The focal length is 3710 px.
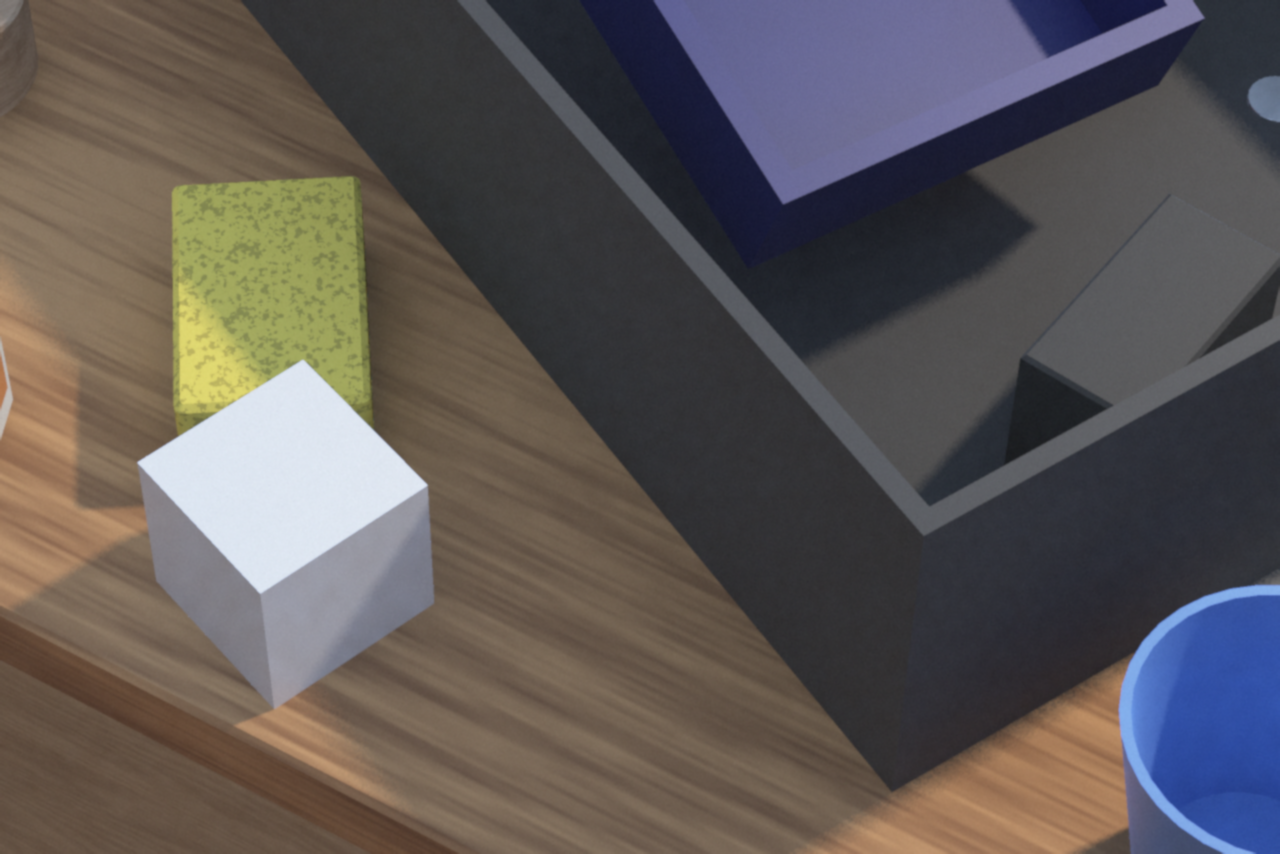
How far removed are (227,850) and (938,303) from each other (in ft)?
2.24

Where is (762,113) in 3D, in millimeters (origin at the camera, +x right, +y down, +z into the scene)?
(35, -90, 1063)

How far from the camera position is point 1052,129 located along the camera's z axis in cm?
108.2

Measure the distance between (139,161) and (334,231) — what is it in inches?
3.63

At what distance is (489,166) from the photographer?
41.93 inches

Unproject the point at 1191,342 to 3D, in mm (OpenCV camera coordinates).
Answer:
(153, -23, 1029)

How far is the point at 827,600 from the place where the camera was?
0.99 m

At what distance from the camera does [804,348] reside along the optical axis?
1.10 m

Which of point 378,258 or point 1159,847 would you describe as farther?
point 378,258

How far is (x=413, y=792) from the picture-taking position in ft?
3.32

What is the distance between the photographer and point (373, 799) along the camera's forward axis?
101.2cm

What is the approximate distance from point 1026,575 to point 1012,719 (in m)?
0.07

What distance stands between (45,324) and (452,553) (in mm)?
149

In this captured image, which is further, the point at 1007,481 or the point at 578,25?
the point at 578,25

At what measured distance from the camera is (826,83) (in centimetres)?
107.2

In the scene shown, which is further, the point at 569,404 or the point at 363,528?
the point at 569,404

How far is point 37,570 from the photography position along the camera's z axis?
3.467ft
